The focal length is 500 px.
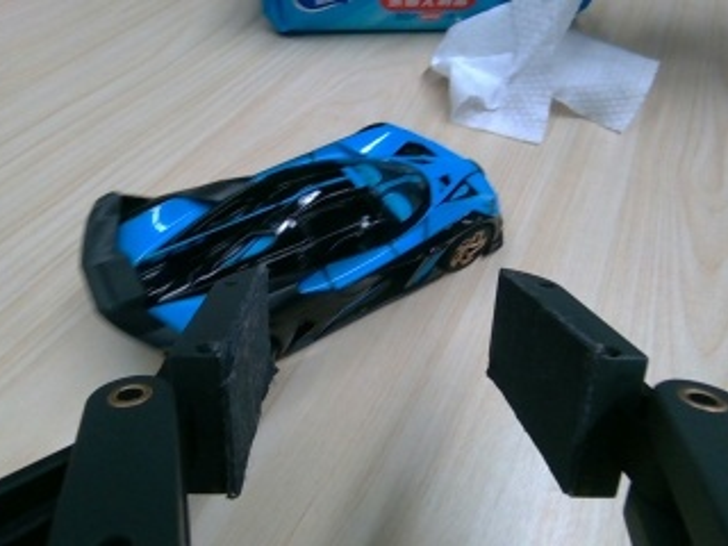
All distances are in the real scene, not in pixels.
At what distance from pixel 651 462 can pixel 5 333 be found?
186 millimetres

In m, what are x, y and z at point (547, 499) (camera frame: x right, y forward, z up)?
(0.051, 0.140, -0.064)

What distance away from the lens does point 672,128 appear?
0.847 ft

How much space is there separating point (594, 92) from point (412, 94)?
0.297 ft

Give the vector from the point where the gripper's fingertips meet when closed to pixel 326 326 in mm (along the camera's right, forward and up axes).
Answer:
(-16, 51, -10)

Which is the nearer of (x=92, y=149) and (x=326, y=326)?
(x=326, y=326)

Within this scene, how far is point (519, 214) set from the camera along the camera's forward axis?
0.212 metres

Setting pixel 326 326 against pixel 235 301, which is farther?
pixel 326 326

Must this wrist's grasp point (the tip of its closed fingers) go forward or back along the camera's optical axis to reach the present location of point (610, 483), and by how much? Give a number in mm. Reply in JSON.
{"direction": "back", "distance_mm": 42}

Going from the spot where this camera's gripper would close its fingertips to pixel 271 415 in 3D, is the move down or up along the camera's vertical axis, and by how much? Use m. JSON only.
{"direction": "down", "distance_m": 0.036}

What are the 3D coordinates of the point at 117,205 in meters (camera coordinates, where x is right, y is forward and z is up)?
(-0.082, 0.159, 0.022)

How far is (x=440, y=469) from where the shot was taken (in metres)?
0.144

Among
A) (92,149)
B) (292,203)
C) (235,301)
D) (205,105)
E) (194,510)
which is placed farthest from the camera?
(205,105)

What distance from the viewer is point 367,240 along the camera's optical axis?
16.5 centimetres

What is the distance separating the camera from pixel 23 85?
253mm

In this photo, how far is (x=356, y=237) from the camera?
163mm

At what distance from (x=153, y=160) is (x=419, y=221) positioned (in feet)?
0.424

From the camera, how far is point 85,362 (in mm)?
157

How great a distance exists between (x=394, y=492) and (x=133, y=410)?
96 millimetres

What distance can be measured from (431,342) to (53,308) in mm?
133

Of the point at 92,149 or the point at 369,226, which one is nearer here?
the point at 369,226

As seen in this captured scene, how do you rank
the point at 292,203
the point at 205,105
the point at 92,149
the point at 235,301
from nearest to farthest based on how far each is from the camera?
the point at 235,301, the point at 292,203, the point at 92,149, the point at 205,105

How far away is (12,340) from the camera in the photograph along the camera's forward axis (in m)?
0.160

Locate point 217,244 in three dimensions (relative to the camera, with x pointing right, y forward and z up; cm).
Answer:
(-4.6, 15.1, 0.9)

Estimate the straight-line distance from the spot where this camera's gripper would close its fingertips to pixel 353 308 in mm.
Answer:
54

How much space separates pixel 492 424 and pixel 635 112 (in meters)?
0.189

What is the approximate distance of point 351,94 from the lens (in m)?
0.263
